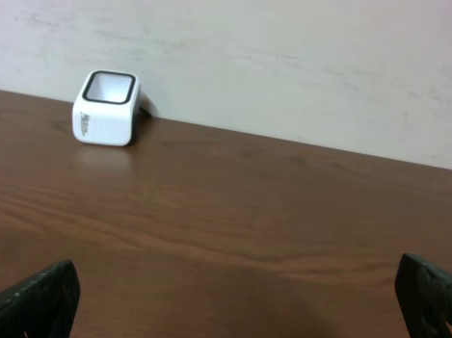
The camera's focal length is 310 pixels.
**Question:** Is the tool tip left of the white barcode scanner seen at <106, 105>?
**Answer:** nope

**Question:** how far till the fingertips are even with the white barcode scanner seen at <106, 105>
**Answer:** 384mm

